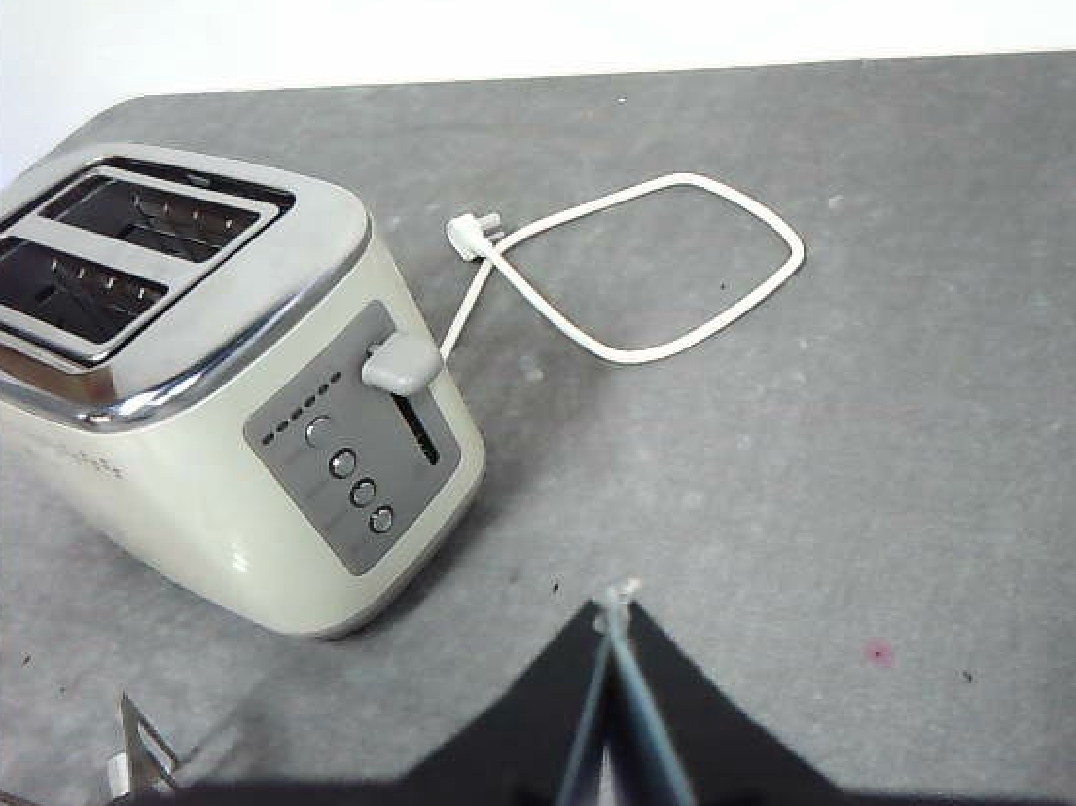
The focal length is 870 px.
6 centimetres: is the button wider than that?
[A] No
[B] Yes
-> A
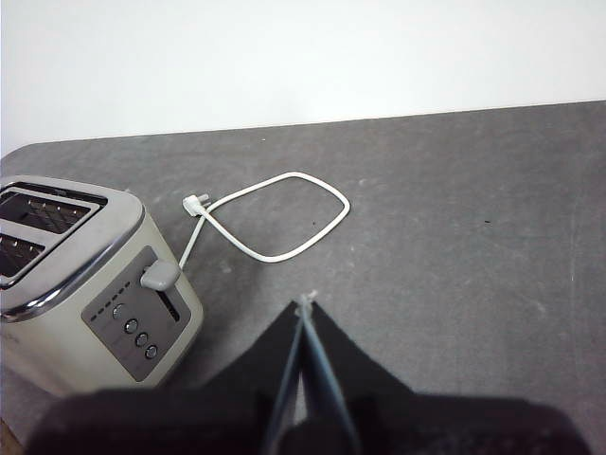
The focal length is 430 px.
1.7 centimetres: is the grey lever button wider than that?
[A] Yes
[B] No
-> A
